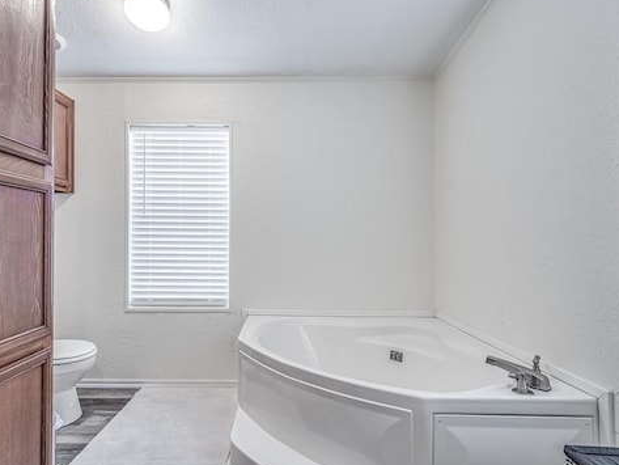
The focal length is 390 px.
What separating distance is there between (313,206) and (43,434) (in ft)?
6.99

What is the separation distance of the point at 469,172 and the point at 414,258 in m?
0.82

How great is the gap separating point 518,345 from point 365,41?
195 cm

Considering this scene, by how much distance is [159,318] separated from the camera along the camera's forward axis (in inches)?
114

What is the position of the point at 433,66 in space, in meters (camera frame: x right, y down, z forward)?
(0.87, -1.18, 2.86)

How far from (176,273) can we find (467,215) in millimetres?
2099

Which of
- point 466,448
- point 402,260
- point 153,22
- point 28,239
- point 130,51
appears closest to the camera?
point 28,239

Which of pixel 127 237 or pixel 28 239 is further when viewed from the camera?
pixel 127 237

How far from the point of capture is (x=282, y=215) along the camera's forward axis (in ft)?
9.68

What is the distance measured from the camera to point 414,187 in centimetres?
301

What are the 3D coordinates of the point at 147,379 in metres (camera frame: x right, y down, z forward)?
(-1.25, 1.12, 2.86)

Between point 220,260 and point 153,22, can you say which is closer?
point 153,22

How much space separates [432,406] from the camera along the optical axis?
148 cm

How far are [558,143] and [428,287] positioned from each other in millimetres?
1568

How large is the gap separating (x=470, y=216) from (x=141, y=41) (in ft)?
7.60

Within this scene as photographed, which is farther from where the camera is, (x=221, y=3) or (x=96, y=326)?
(x=96, y=326)

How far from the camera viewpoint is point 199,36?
2369 mm

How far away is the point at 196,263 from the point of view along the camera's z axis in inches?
116

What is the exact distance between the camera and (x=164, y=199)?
2.91 metres

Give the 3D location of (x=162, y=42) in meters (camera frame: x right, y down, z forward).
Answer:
(-0.94, -1.20, 2.42)

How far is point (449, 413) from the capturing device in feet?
4.85

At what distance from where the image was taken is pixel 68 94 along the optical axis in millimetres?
2862

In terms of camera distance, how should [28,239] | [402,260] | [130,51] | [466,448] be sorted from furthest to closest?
[402,260]
[130,51]
[466,448]
[28,239]
